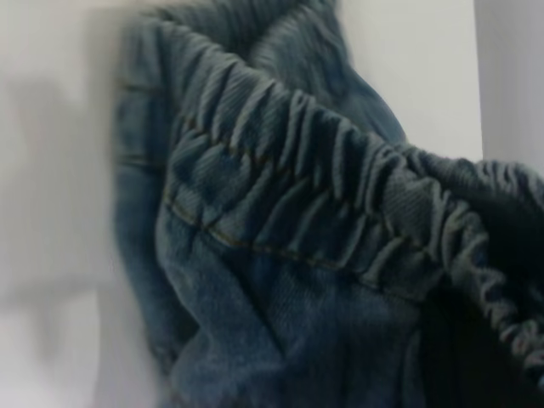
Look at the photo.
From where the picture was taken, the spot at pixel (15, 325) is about 15.5 centimeters away.
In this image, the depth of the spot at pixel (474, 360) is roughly 9.5 centimeters.
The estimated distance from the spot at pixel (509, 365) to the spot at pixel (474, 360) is 0.7 centimeters.
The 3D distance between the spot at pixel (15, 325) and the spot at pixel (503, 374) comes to 13.3 centimeters.
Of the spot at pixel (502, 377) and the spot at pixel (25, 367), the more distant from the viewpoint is the spot at pixel (25, 367).
